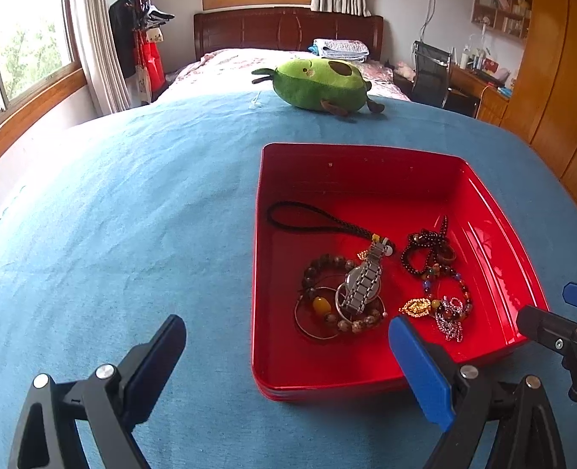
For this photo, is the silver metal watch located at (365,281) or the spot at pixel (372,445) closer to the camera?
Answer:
The spot at pixel (372,445)
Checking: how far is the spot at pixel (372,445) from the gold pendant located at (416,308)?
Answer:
12.6 cm
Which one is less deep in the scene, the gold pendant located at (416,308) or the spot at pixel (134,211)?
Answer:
The gold pendant located at (416,308)
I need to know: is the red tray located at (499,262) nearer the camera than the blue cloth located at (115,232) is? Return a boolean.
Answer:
True
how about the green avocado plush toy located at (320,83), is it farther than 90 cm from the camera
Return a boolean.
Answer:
False
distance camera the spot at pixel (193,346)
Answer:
19.3 cm
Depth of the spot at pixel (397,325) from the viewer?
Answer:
10.3 cm
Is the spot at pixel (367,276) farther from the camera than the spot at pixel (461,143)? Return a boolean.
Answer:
False
